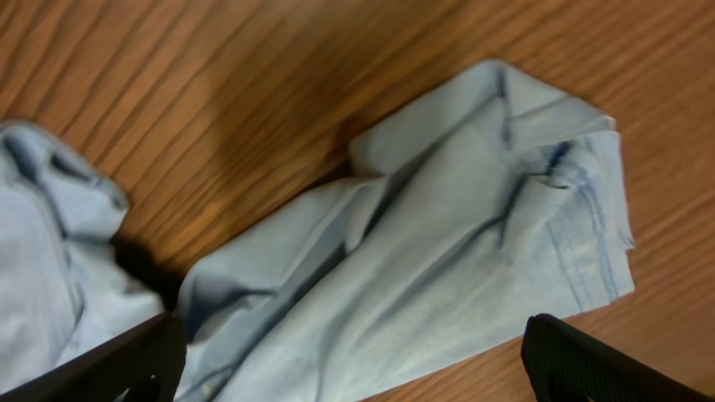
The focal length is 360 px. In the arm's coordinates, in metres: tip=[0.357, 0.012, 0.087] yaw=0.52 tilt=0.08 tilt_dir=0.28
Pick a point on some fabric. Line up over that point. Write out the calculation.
Fabric: pixel (393, 275)
Spot straight below the gripper: (340, 190)
Error right in the picture ≈ 0.027 m
Error up in the picture ≈ -0.047 m
Picture right, in the arm's axes = (cos(yaw), sin(yaw)) = (cos(0.52), sin(0.52)) = (0.868, 0.497)
Picture up, in the arm's axes = (-sin(yaw), cos(yaw)) = (-0.497, 0.868)
Move = error right × picture right + error up × picture up = 0.027 × (0.868, 0.497) + (-0.047) × (-0.497, 0.868) = (0.047, -0.027) m
Goal = tip + move = (0.357, 0.012) + (0.047, -0.027) = (0.404, -0.015) m
Length of the move = √(0.047² + (-0.027)²) = 0.054 m
Already lined up (within 0.02 m)? 0.054 ≥ 0.02, so no
